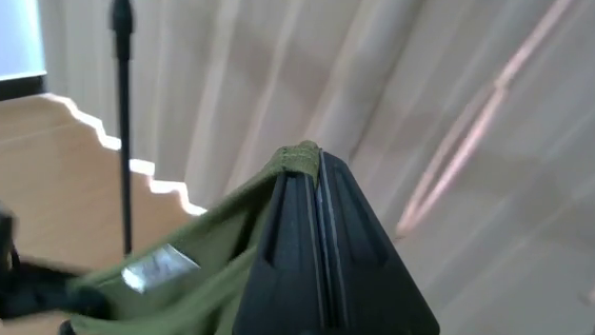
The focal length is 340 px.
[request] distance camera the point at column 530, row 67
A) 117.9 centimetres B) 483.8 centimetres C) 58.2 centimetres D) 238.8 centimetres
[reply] C)
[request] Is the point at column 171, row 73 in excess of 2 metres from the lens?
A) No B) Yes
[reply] A)
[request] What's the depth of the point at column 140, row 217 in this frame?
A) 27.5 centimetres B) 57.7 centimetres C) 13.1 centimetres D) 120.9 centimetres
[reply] D)
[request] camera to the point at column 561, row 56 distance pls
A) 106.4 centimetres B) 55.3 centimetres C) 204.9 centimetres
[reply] B)
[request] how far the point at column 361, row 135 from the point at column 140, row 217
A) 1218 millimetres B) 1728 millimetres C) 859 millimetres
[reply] C)
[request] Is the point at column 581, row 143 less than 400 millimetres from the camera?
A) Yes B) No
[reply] B)
